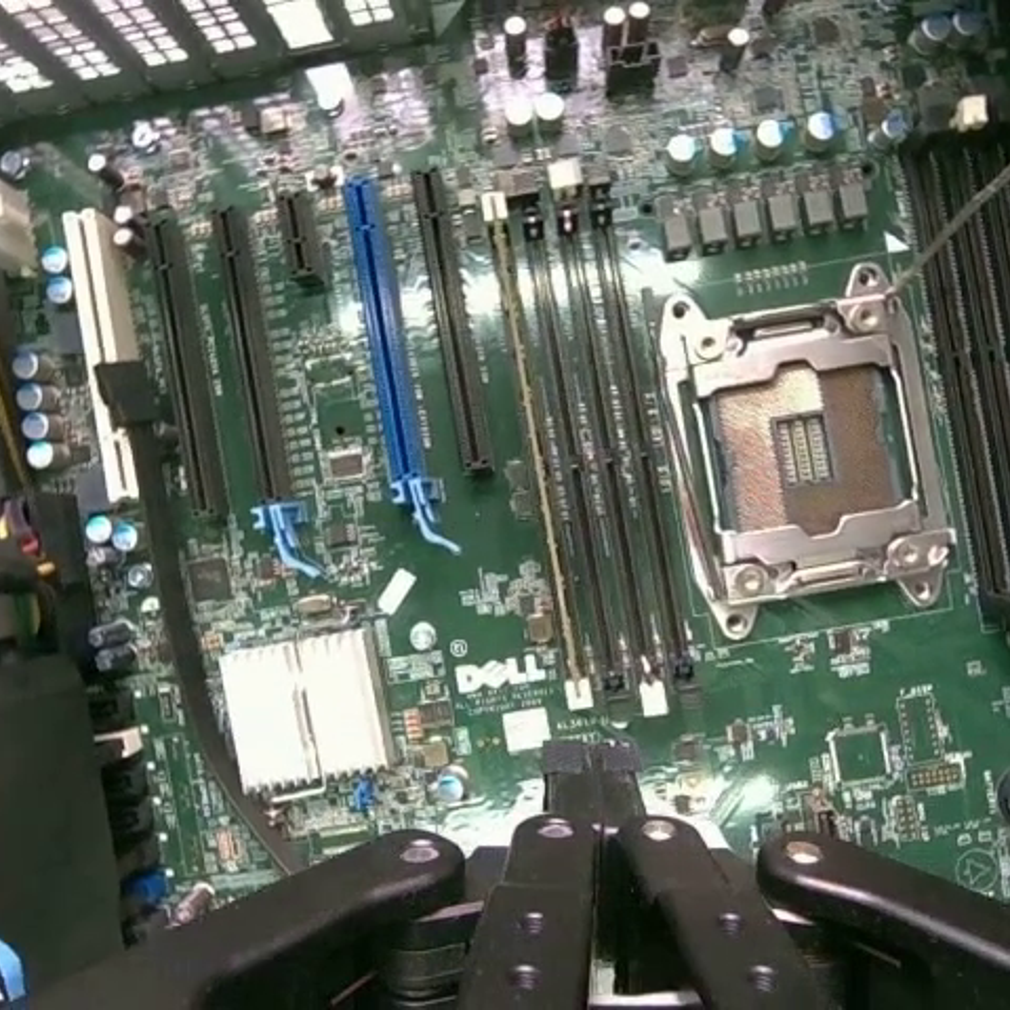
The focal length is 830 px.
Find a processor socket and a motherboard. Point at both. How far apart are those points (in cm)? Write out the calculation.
Processor socket: pixel (806, 474), depth ≈ 24.4 cm
Motherboard: pixel (581, 426), depth ≈ 24.6 cm
Gap across the image ≈ 6.8 cm
Depth gap = 24.6 − 24.4 = 0.2 cm
Total distance = √(gap across the image² + depth gap²) = √(6.8² + 0.2²) = 6.8 cm
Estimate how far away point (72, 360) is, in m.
0.25
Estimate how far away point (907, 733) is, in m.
0.24
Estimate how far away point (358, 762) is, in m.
0.24
